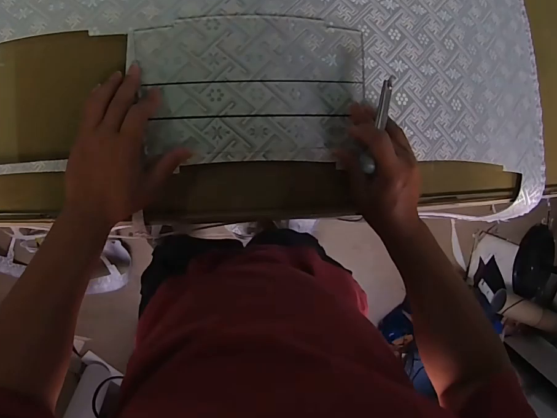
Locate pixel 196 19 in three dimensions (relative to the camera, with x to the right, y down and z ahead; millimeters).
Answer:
(-85, -213, 379)

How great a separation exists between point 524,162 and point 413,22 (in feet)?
0.902

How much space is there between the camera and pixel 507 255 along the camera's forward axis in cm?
165.8

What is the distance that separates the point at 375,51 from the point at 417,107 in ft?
0.291

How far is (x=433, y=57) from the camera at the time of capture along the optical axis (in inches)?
17.61

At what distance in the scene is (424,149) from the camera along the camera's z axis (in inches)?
18.04

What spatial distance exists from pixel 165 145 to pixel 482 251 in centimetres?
169.1

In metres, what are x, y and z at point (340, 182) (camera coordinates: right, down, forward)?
(0.073, -0.030, 0.436)

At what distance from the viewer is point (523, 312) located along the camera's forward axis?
166.4 cm

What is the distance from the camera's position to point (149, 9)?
366 mm

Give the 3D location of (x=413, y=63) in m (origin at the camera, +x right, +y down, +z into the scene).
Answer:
(0.183, -0.180, 0.442)

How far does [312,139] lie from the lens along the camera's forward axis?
0.423 metres

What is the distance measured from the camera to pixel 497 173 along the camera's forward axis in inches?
19.47

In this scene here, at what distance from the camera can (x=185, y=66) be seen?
0.384 metres

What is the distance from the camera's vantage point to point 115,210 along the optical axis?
1.146 ft

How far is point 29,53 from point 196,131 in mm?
228
